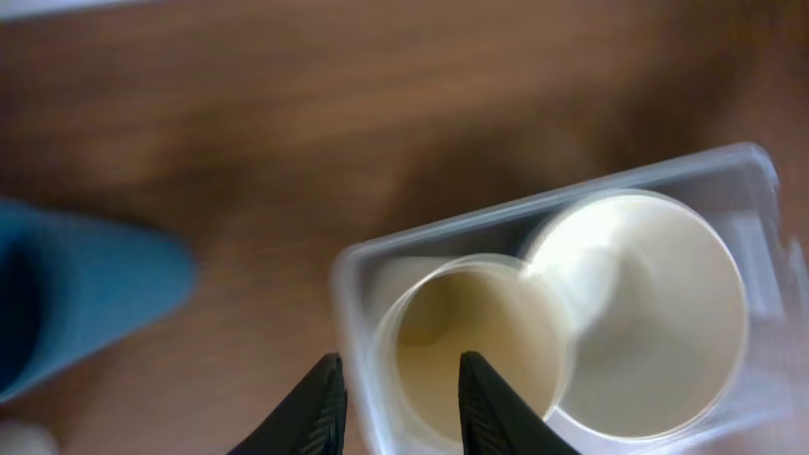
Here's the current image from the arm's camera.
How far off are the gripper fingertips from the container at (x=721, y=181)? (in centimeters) 32.7
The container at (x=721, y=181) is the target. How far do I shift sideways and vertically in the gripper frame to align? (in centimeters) 23.8 right; 3.1 down
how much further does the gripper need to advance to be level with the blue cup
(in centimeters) 10.7
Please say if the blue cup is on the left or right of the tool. left
